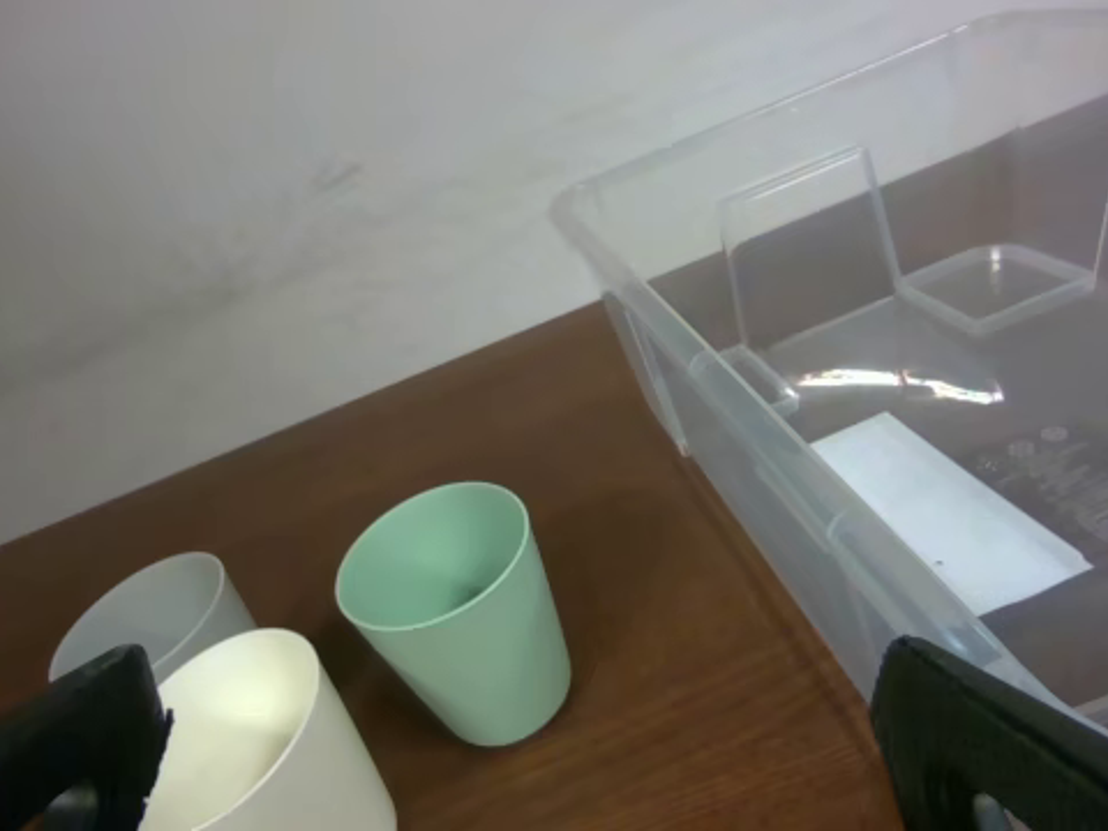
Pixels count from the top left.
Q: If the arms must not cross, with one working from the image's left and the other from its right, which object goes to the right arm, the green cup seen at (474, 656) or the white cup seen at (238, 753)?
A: The green cup
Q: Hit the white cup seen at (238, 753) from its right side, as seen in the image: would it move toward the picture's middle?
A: No
